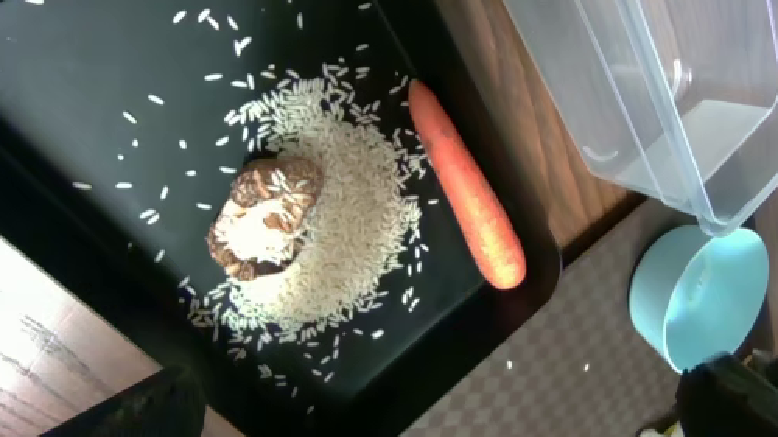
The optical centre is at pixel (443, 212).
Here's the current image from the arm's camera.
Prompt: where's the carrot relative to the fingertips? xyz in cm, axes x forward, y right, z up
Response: 19.3, 2.6, 2.5

